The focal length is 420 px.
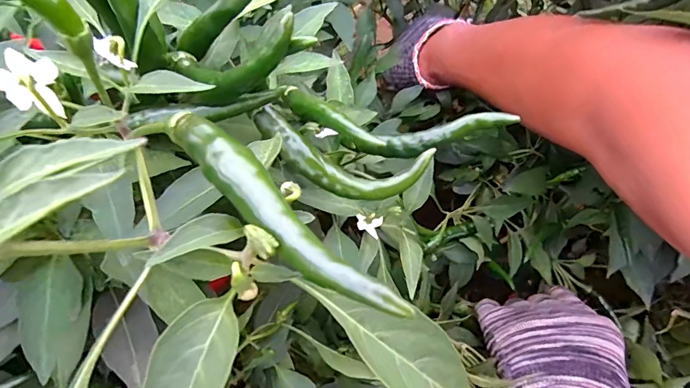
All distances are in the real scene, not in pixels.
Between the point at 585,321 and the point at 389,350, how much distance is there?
25.1cm

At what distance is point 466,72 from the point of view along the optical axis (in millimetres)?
329

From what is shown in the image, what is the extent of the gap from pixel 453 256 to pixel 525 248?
6.5 centimetres

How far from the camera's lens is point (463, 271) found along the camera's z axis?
0.32 meters

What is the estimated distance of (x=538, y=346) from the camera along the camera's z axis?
27.4 cm

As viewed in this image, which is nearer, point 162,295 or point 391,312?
point 391,312

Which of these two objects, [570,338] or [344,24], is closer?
[570,338]

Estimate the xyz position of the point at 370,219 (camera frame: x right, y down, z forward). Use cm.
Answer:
(1.0, 1.0, 17.3)

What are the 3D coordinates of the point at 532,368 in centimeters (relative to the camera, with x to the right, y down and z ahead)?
(12.2, 11.4, 27.2)

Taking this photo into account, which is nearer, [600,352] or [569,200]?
[600,352]

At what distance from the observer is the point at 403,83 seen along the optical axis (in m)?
0.44

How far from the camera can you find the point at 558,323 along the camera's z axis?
0.28m

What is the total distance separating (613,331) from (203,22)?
295 mm

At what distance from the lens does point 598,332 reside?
0.887 feet

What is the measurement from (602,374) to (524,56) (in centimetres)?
20.4

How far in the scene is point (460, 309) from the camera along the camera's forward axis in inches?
12.82

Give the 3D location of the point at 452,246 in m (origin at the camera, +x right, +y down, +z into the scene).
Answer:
(0.084, 0.041, 0.324)

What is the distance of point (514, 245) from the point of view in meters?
0.34

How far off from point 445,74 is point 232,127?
253mm

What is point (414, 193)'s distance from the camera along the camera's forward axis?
18.2cm

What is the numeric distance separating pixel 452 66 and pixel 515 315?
0.20 meters

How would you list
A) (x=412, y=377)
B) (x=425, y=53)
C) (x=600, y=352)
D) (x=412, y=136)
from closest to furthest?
(x=412, y=377) < (x=412, y=136) < (x=600, y=352) < (x=425, y=53)

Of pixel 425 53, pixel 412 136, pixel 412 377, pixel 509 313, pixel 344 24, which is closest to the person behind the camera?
pixel 412 377
